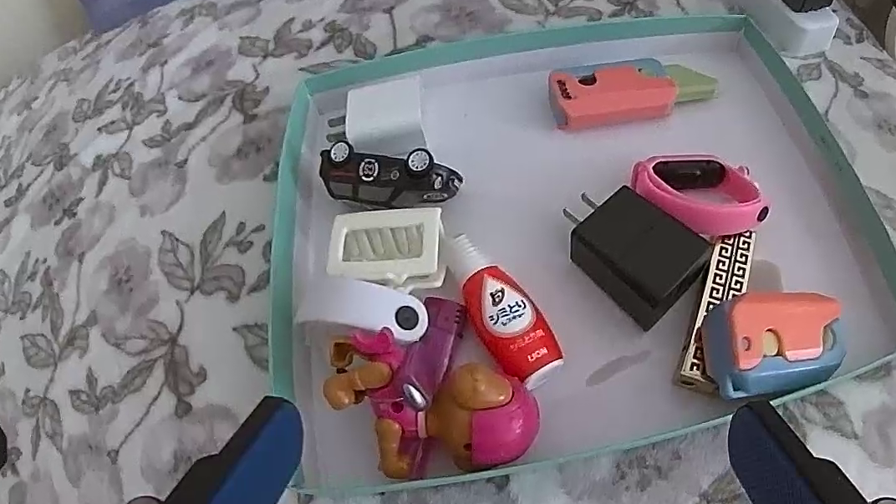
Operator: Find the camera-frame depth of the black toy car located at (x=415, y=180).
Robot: 23.6 centimeters
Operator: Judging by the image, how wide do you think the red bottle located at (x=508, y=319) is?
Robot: 2.6 centimeters
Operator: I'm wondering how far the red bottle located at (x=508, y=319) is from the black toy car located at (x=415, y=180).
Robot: 8.0 centimeters
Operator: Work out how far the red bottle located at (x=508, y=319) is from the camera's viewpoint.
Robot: 20.8 centimeters
